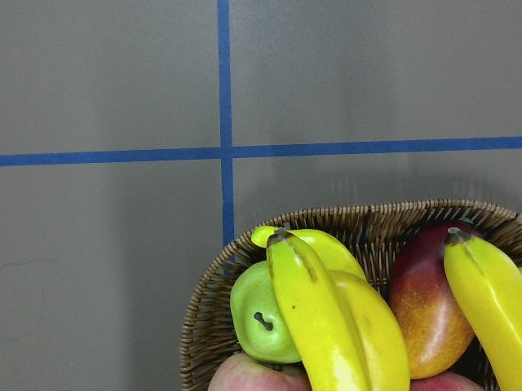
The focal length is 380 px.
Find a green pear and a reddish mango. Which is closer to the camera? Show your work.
Green pear: at (262, 314), depth ≈ 23.2 cm
Reddish mango: at (427, 301), depth ≈ 25.7 cm
Depths: 23.2 < 25.7
Answer: green pear
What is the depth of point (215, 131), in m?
0.327
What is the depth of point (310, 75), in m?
0.321
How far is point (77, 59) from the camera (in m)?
0.332
